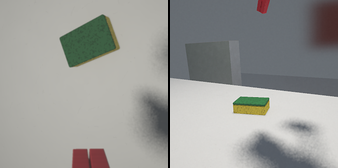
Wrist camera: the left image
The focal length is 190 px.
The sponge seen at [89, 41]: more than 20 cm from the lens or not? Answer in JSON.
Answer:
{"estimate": true}
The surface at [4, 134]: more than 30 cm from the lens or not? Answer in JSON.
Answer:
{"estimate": true}
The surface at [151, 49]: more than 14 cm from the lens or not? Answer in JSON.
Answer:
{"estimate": true}
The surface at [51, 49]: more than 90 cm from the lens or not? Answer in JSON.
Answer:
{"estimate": false}
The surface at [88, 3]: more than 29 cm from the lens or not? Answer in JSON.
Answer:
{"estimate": true}
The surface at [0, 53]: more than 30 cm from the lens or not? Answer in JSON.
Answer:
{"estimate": true}
